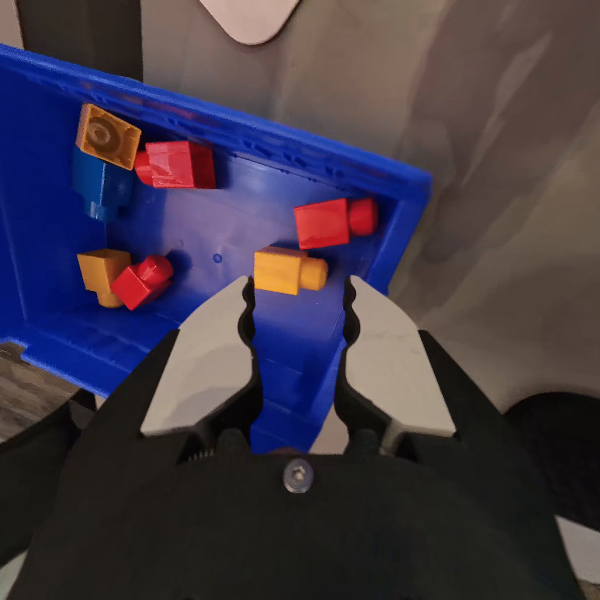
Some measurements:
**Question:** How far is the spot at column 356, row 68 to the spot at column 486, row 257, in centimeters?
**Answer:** My estimate is 16.5 centimeters.

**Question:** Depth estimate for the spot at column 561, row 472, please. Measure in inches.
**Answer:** The depth is 8.6 inches.

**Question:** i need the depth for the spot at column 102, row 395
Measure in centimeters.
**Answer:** The camera is 20.2 centimeters from the spot at column 102, row 395.

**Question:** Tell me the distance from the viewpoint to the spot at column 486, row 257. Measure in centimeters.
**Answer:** That's 19.3 centimeters.

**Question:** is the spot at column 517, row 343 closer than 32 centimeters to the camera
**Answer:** yes

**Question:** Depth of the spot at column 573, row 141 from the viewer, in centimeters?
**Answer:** Its depth is about 15.9 centimeters.

